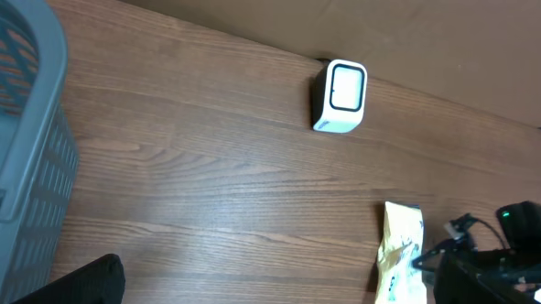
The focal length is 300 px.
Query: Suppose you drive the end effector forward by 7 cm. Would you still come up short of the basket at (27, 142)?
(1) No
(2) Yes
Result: 2
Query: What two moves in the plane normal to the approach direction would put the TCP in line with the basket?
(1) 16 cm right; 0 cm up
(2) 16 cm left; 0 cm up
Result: 2
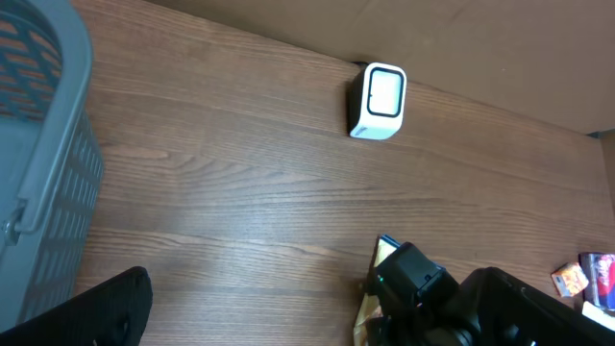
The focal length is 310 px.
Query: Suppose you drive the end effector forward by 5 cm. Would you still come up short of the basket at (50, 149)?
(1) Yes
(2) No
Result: 1
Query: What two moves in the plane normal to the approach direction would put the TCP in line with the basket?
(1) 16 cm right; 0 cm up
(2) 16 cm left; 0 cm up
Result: 2
